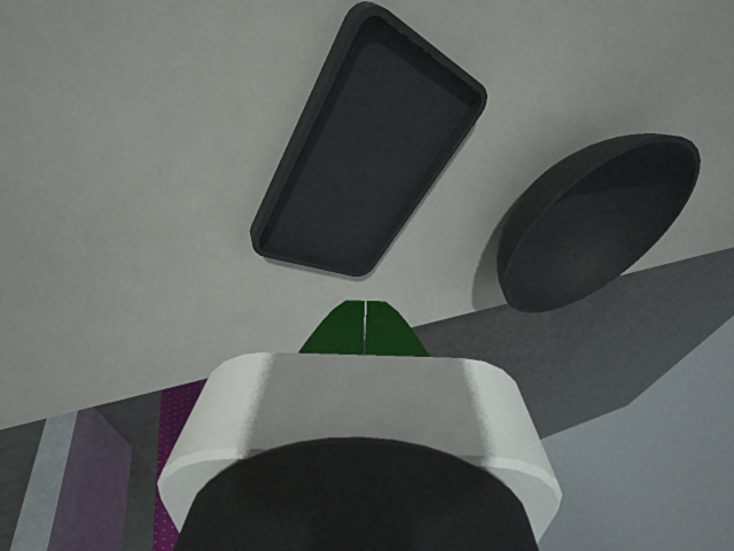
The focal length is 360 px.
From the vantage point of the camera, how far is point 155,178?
165 millimetres

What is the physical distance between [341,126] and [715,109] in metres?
0.28

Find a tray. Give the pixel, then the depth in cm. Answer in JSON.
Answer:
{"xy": [365, 146], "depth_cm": 18.6}

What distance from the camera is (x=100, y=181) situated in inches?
6.22

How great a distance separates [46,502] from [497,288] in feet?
4.91

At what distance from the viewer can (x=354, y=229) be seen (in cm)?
22.0

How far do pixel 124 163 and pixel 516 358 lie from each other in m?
2.74

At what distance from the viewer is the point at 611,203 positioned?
279mm

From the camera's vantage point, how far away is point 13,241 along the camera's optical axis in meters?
0.16

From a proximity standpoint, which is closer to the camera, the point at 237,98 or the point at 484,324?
the point at 237,98

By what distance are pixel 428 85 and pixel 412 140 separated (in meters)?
0.03

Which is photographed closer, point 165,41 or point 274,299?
point 165,41

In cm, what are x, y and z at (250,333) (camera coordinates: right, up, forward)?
(-8.3, -4.1, 25.7)

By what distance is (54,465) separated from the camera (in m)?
1.17

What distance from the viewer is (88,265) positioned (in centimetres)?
18.2

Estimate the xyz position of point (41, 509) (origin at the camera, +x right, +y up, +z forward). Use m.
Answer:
(-0.974, -0.699, 1.083)

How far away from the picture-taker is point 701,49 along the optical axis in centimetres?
22.1

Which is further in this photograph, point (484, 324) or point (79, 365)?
point (484, 324)

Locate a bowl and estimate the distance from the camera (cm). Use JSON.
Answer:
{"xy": [593, 218], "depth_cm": 28.9}
